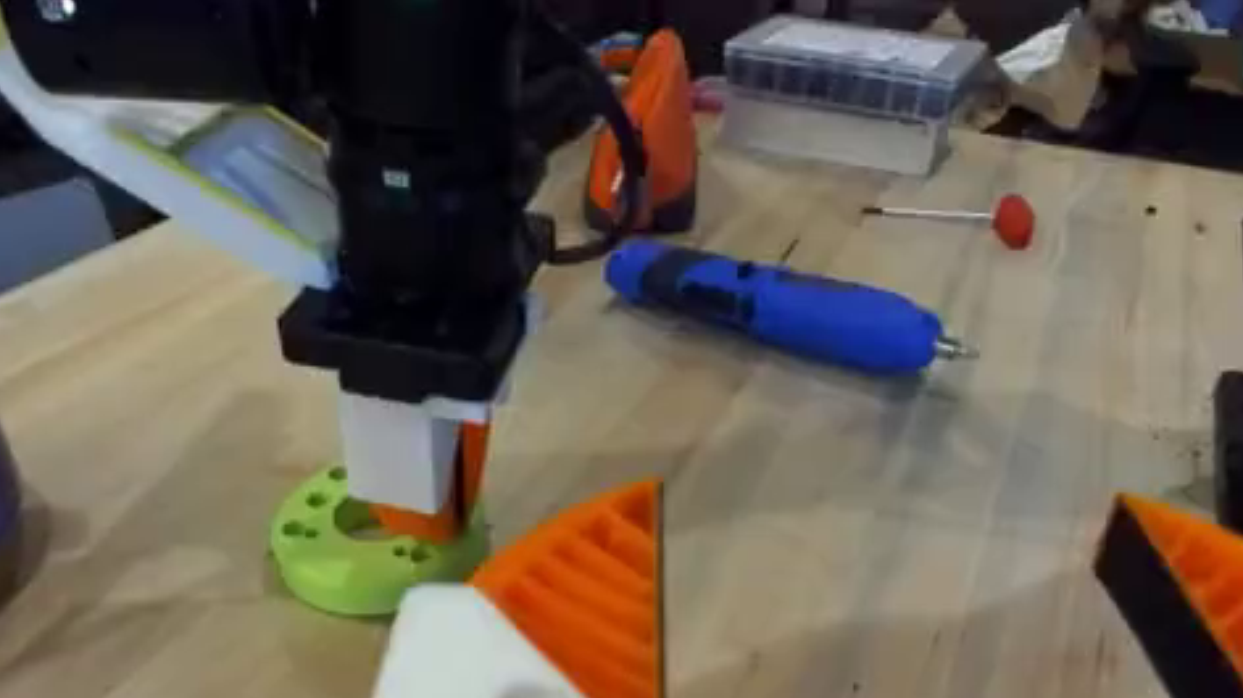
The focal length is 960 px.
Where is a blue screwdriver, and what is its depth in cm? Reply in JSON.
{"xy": [836, 322], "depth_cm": 53.2}
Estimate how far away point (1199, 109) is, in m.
1.305
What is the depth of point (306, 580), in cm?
38.1
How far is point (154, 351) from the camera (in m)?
0.547
